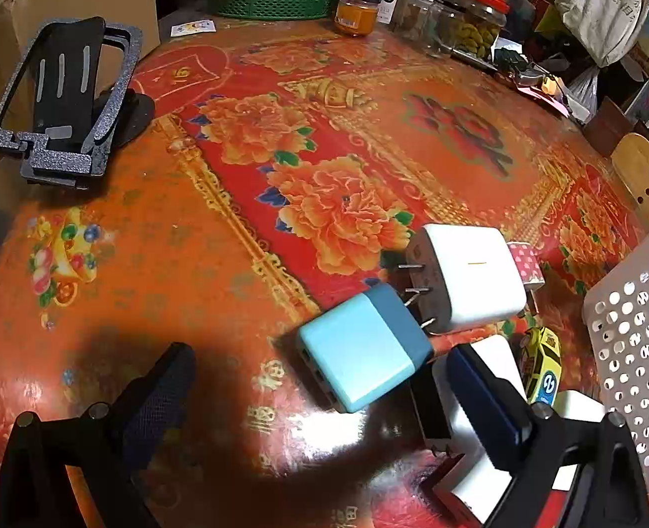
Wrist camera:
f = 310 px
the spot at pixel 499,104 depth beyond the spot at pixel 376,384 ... 24.0 cm
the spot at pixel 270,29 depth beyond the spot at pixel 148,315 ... 20.2 cm
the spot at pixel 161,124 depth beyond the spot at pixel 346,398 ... 9.6 cm
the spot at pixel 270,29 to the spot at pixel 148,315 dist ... 41.1 cm
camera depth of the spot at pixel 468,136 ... 27.4 cm
